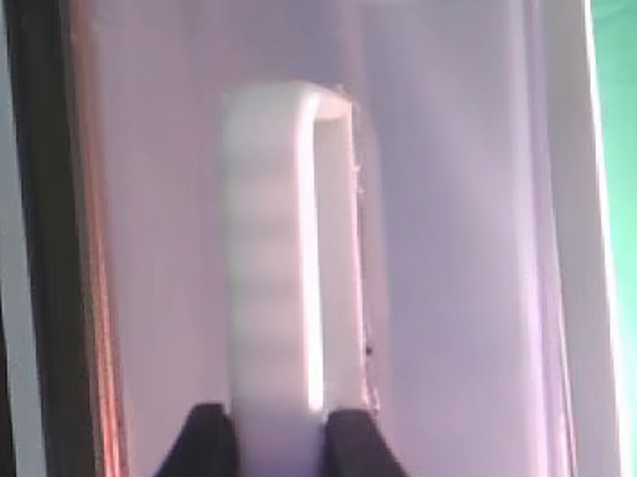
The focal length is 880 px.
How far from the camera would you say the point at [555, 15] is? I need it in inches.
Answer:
11.1 in
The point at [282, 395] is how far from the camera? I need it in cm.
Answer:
10.6 cm
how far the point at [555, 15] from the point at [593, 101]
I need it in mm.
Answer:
30 mm
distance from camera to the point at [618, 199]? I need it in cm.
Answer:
49.0 cm
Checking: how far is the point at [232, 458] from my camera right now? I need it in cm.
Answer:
10.0 cm
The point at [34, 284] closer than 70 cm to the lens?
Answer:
Yes
